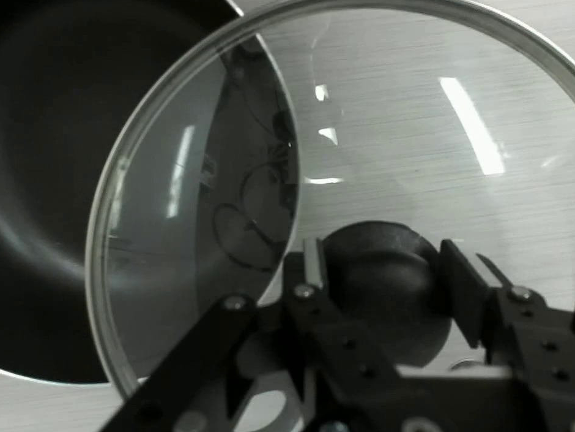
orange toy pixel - orange toy not found
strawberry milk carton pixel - can't see any strawberry milk carton
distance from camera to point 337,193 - 35.0cm
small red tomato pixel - not found
